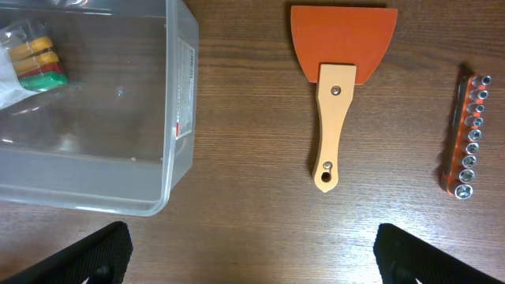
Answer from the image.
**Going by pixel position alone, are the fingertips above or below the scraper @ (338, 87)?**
below

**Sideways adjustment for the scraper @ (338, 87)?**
right by 3.4 inches

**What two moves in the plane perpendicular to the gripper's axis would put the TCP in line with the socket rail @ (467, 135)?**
right by 8.3 inches, down by 1.0 inches

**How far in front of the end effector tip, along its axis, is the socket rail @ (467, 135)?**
roughly 6.2 inches

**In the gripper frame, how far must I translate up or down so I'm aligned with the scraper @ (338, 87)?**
up by 0.6 inches

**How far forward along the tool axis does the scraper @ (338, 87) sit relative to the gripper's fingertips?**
roughly 7.1 inches

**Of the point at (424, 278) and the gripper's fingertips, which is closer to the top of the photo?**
the gripper's fingertips

